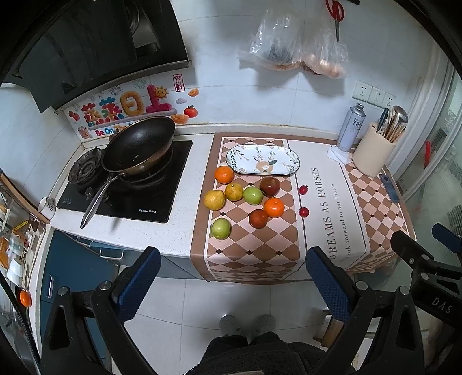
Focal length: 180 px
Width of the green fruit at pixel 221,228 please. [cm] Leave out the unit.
5.7

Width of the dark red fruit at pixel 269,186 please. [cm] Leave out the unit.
6.3

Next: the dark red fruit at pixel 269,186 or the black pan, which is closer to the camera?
dark red fruit

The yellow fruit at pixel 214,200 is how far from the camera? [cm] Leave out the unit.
51.7

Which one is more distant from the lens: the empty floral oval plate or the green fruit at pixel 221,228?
empty floral oval plate

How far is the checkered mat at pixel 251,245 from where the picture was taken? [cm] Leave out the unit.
48.5

